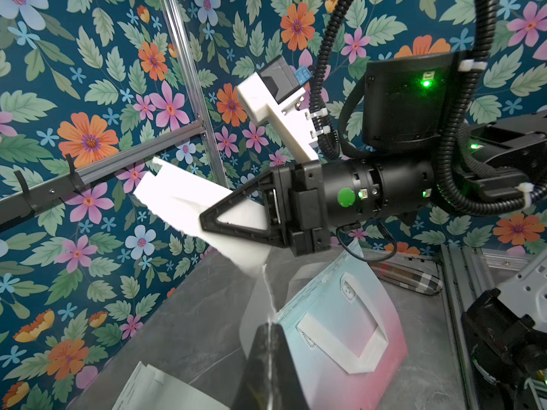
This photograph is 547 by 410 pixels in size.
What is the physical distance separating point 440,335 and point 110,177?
32.44 inches

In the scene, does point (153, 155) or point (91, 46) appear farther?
point (153, 155)

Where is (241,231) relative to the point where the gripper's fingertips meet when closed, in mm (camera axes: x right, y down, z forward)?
(-28, -30, 102)

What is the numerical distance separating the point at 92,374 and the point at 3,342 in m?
0.206

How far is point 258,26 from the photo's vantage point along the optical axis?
60.7 centimetres

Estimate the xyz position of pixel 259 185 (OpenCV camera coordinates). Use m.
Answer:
(-0.011, -0.015, 0.183)

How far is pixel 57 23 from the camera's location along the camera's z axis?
0.459 metres

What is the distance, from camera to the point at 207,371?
0.496 m

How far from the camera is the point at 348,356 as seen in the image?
334mm

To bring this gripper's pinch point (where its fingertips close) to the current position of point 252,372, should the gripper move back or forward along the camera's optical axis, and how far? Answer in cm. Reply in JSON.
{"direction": "back", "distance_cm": 2.6}

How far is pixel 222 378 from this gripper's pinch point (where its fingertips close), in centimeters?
49.4

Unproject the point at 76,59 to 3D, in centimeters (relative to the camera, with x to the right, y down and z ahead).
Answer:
(-41.9, -29.1, 49.1)

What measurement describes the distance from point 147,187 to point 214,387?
0.458 meters

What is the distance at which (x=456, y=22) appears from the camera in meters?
0.455

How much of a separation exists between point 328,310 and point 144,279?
0.556m

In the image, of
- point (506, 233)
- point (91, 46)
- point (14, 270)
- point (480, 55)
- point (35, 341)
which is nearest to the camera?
point (480, 55)

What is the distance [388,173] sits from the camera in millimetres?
181

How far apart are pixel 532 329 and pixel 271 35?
2.408 feet

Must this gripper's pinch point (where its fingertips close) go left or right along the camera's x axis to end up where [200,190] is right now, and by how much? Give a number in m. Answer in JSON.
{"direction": "left", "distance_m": 0.064}

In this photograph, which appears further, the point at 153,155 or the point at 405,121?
the point at 153,155

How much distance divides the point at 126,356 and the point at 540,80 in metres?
1.051

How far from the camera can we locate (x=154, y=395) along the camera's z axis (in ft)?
0.892

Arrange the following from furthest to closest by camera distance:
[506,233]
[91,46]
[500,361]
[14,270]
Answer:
[506,233]
[91,46]
[14,270]
[500,361]

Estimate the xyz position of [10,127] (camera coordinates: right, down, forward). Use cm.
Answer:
(-46.5, -13.0, 40.6)

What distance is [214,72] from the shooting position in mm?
723

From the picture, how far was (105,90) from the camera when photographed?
0.546 m

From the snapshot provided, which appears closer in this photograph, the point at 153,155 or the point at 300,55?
the point at 300,55
